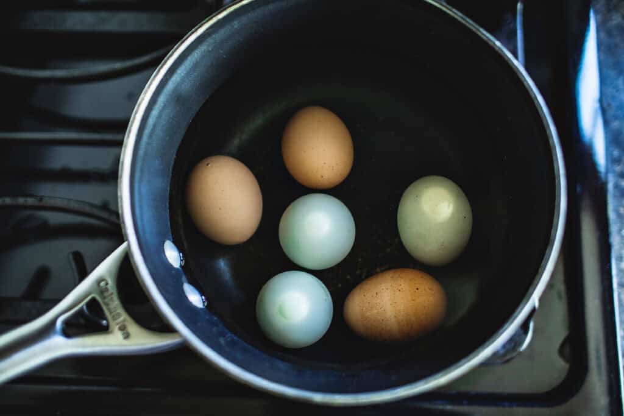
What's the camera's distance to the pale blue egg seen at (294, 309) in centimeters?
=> 46.1 cm
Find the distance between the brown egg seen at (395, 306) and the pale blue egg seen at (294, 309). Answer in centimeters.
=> 5.6 cm
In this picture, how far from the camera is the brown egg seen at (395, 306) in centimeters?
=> 46.0 cm
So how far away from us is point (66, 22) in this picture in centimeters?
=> 49.9 cm
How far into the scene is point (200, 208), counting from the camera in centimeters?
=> 47.9 cm
